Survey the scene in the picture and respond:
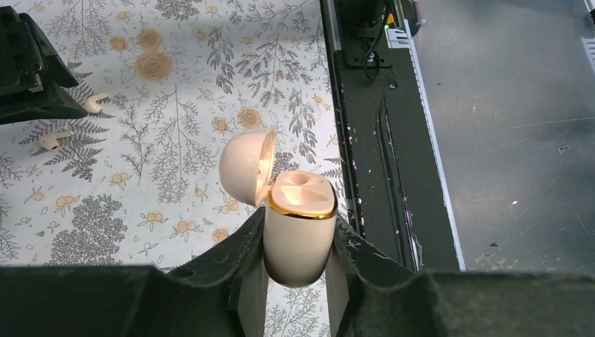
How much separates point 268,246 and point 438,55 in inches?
19.71

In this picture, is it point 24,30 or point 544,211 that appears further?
point 544,211

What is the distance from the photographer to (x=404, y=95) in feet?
1.51

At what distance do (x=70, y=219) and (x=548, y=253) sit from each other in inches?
23.52

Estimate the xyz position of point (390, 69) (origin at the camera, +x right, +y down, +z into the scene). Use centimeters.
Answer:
(13.7, -14.6, 47.0)

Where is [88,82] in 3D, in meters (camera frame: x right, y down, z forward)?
(-0.257, -0.106, 0.395)

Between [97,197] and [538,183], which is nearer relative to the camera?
[97,197]

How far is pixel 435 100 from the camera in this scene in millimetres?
469

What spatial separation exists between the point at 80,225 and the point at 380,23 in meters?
0.47

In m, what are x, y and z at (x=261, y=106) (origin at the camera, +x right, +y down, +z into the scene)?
(-0.047, -0.081, 0.423)

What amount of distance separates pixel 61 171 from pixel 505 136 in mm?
591

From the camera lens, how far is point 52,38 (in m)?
0.40

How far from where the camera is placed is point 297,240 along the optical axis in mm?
93

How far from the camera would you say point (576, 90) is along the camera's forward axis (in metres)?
0.52

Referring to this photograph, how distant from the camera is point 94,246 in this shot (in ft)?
1.12

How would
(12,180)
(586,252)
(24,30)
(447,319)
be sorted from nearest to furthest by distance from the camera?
(447,319) → (24,30) → (12,180) → (586,252)

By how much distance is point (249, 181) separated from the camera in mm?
91

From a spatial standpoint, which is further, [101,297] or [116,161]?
[116,161]

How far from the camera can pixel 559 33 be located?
55.8 centimetres

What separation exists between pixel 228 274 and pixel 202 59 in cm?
41.2

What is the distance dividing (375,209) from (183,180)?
0.782 ft

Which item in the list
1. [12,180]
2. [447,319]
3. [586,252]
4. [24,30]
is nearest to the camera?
[447,319]

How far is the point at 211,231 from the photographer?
0.36 meters
